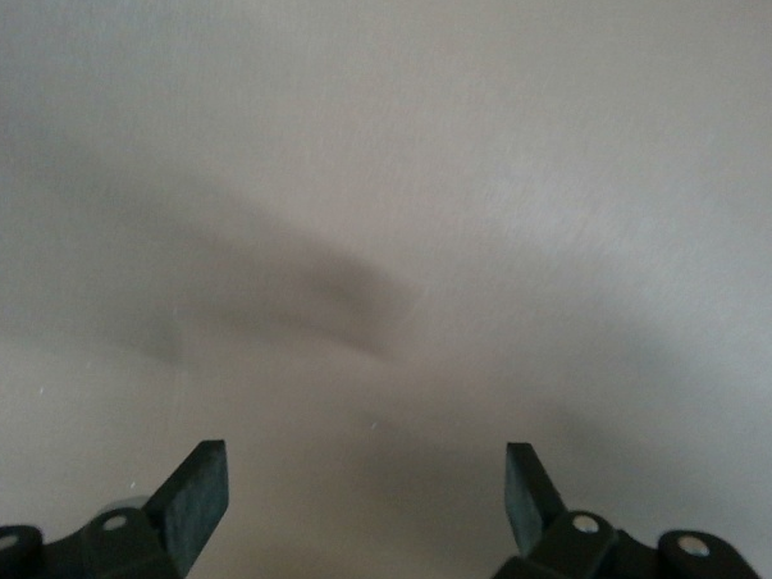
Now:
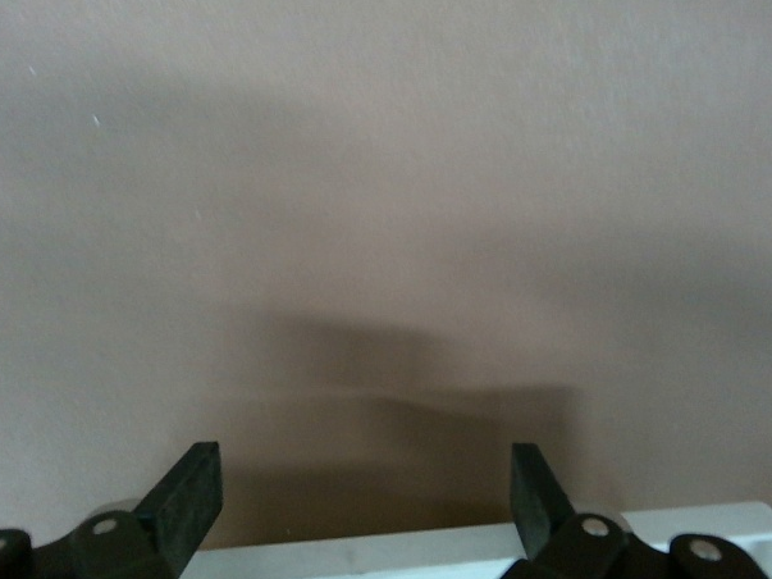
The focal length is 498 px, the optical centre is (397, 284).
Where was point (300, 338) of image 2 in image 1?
out of view
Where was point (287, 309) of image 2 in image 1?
out of view
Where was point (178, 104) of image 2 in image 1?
[238, 521]
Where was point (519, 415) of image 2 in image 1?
out of view
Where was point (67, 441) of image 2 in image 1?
out of view
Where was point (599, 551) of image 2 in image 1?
on the gripper
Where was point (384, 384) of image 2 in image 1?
out of view
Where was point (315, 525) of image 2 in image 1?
out of view
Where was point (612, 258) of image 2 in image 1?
out of view
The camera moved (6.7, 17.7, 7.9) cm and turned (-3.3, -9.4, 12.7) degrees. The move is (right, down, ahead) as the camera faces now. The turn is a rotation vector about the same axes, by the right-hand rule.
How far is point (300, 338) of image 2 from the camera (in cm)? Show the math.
Same point in image 1: out of view, so can't triangulate
Depth ≈ 21.0 cm
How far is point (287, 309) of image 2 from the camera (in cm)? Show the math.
Same point in image 1: out of view, so can't triangulate
Depth ≈ 20.5 cm
